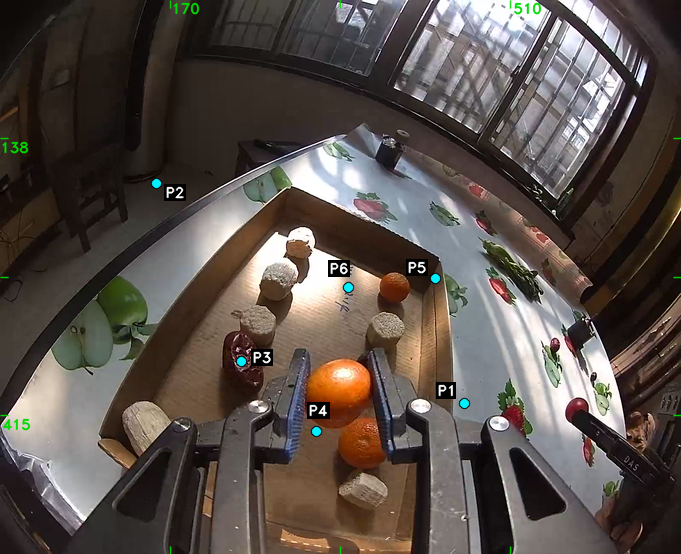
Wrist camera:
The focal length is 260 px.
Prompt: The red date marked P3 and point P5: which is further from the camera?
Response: Point P5

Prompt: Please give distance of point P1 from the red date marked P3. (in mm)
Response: 209 millimetres

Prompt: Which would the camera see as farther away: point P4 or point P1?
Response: Point P1

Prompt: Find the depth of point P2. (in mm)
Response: 1318 millimetres

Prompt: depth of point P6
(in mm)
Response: 259 millimetres

